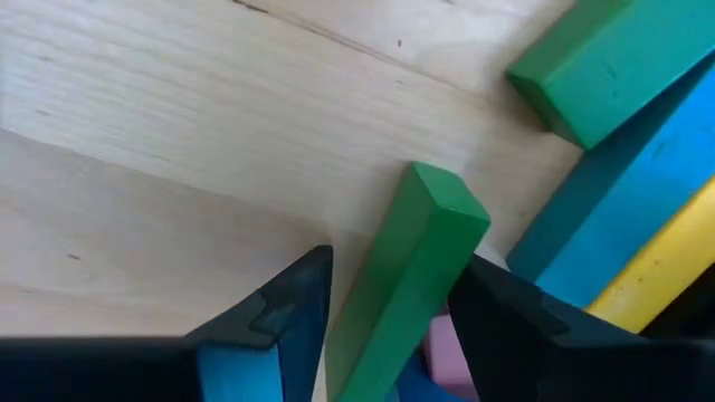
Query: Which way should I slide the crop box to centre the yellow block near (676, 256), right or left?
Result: Right.
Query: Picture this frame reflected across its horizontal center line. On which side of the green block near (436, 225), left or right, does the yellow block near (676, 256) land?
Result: Right.
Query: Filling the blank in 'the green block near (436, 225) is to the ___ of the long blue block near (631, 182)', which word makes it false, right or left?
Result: Right.
